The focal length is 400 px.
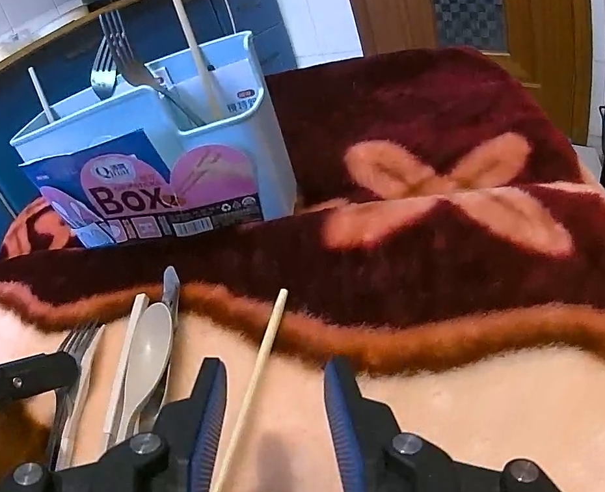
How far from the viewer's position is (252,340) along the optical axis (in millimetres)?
184

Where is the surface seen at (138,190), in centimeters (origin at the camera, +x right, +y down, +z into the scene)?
(-10.2, -3.6, 23.4)

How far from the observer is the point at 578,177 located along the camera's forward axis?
0.226 metres

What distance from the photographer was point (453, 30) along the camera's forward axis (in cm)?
118.5

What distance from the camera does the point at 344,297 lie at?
0.627ft

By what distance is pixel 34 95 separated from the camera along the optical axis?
2.147 ft

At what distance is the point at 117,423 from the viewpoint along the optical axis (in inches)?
6.27

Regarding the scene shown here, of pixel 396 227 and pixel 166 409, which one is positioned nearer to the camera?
pixel 166 409

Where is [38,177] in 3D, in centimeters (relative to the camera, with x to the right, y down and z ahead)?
(-18.6, -5.1, 23.6)

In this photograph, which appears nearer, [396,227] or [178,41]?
[396,227]

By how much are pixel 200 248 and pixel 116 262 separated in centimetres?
6.9

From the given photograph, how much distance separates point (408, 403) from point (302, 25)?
158.4 cm

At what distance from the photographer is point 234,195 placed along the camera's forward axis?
0.247 m

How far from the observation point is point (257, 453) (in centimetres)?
14.1

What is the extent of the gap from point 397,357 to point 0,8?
148.6 cm

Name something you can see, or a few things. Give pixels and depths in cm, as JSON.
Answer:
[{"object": "utensil box", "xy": [271, 160], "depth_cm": 24.6}, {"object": "wooden chopstick", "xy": [248, 401], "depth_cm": 15.8}]

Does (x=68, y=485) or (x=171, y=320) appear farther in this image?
(x=171, y=320)

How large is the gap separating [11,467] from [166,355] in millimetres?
121
